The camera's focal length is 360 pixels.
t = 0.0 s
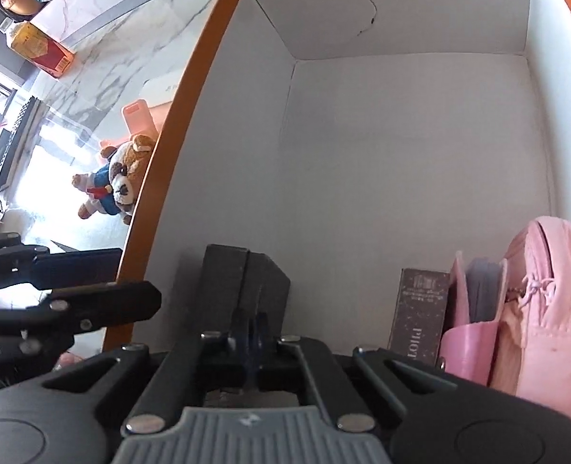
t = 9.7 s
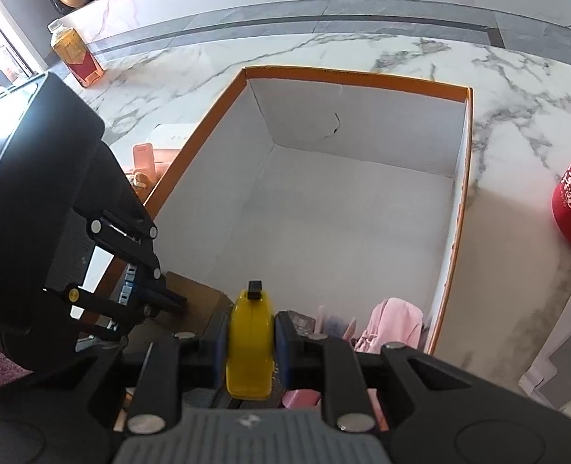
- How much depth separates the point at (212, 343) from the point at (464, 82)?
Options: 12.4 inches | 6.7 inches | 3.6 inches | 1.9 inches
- 12.4 inches
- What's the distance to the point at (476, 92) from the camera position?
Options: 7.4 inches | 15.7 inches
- 15.7 inches
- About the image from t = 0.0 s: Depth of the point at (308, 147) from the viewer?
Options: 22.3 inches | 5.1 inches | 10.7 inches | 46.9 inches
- 10.7 inches
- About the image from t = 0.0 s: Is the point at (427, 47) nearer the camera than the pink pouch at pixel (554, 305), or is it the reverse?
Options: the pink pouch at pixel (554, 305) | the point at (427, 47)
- the pink pouch at pixel (554, 305)
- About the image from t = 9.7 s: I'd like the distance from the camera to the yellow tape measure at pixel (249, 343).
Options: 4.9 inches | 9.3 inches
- 4.9 inches
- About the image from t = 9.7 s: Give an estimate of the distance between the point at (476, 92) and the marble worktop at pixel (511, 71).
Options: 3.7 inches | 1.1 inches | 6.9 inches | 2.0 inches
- 3.7 inches
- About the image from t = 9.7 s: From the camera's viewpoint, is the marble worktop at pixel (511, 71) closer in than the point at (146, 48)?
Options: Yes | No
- Yes
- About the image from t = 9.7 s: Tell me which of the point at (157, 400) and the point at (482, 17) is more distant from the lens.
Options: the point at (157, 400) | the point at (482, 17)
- the point at (482, 17)
